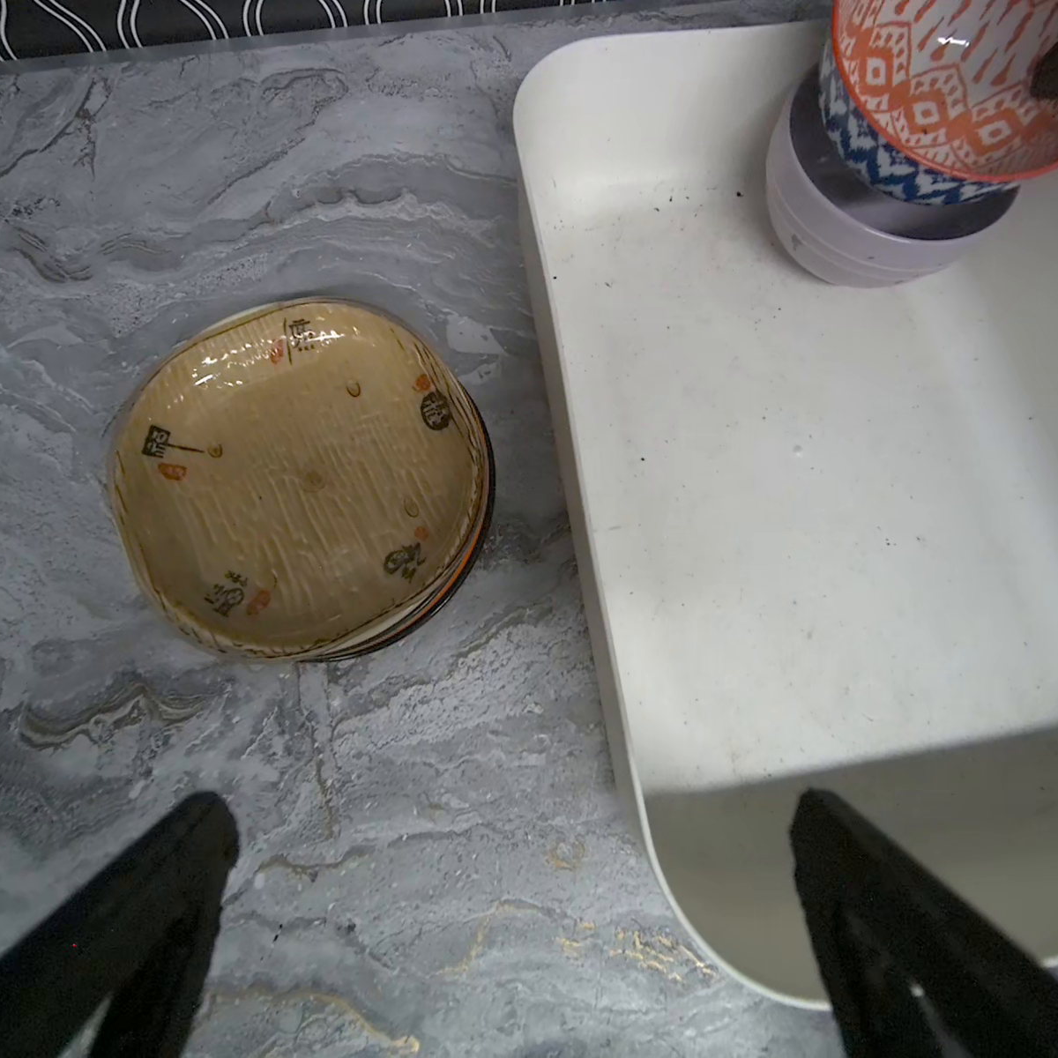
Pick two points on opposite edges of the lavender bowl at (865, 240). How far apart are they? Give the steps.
Real span ≈ 10.1 cm
Edges: (771, 138), (958, 259)
Span in the image = √((958 - 771)² + (259 - 138)²) = 223 px
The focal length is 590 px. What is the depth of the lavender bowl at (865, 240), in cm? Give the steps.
Depth = focal length × real span / span in the image = 590 × 10.1 / 223 = 26.7 cm
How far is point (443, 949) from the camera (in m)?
0.233
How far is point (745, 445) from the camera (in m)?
0.300
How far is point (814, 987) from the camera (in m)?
0.170
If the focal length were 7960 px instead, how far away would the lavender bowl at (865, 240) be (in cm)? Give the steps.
Depth = focal length × real span / span in the image = 7960 × 10.1 / 223 = 360.5 cm
